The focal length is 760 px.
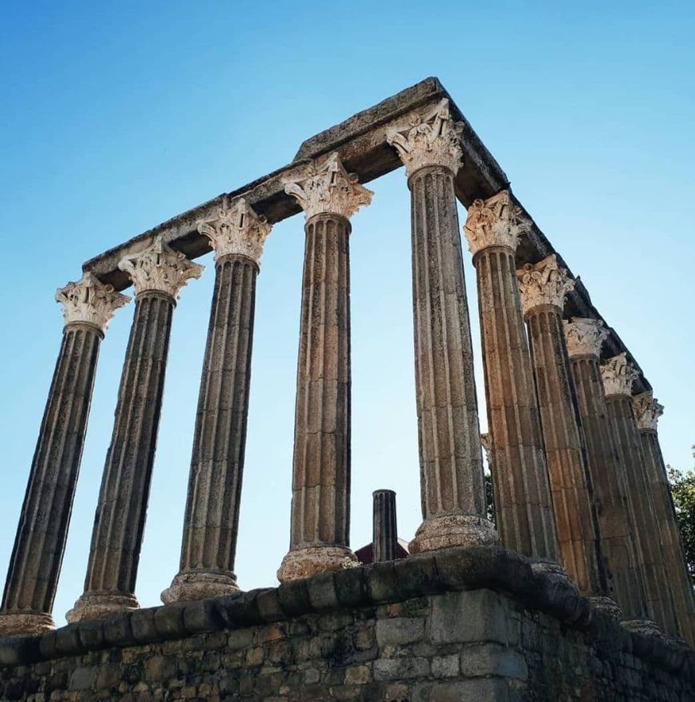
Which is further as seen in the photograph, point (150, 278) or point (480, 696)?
point (150, 278)

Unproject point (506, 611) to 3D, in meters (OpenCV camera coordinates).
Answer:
(1.90, 3.12, 9.09)

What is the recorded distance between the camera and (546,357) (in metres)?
17.5

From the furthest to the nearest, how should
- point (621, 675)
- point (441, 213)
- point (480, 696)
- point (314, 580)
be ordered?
point (441, 213)
point (621, 675)
point (314, 580)
point (480, 696)

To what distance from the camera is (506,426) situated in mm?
14453

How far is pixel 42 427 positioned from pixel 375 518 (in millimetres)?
10774

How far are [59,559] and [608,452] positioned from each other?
13183mm

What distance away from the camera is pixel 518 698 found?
856 cm

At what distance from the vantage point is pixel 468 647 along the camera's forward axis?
868 cm

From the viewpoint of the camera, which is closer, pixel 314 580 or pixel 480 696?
pixel 480 696

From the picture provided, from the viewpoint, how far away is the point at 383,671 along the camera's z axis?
9.12 meters

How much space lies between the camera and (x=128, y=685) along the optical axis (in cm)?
1144

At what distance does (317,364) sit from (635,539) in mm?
10384

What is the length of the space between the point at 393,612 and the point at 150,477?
8750 millimetres

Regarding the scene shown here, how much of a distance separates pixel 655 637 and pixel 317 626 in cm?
738

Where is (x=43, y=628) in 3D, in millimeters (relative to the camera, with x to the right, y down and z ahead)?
(-6213, 5668, 15516)

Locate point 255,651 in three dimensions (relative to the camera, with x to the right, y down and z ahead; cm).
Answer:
(-125, 411, 1039)

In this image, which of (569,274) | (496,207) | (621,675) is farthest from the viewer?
(569,274)

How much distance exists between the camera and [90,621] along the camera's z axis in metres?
12.4

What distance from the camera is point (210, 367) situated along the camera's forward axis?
1577 cm

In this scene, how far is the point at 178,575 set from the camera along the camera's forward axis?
1352 centimetres

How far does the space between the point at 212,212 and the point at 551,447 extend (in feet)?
31.2

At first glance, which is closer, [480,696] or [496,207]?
[480,696]
